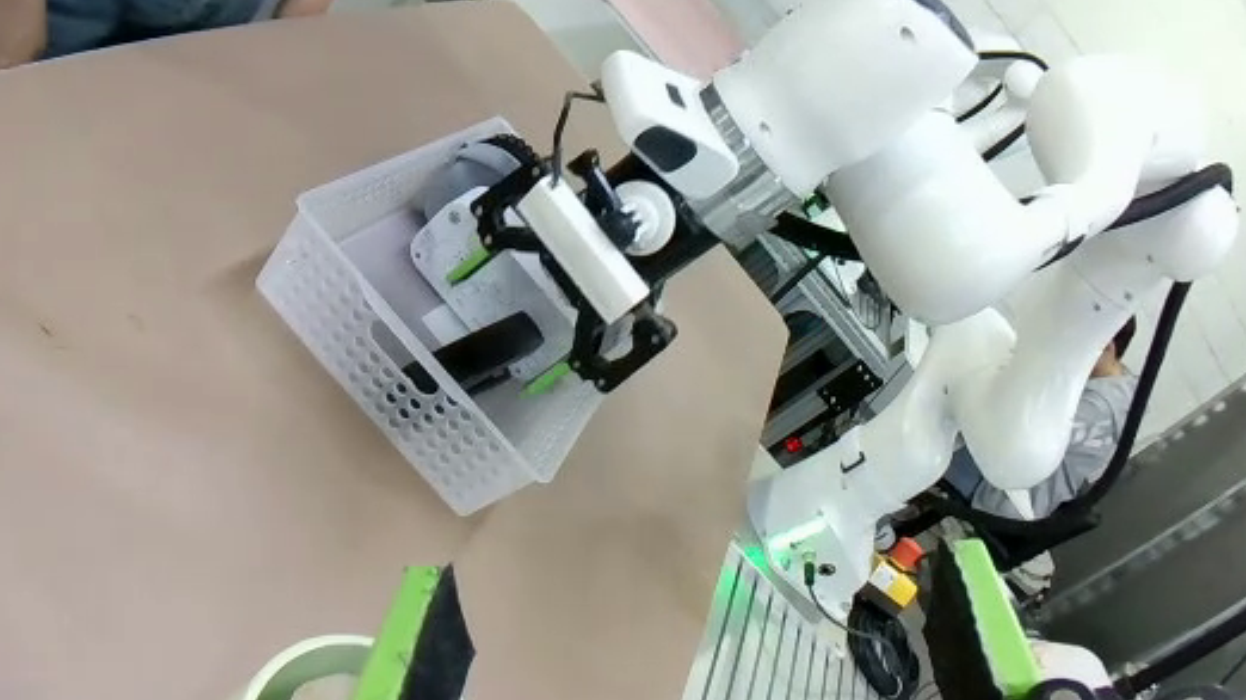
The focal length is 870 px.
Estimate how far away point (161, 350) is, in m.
0.411
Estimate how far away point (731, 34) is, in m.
2.523
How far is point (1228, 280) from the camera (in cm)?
297.4
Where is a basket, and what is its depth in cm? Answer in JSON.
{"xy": [340, 280], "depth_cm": 46.0}
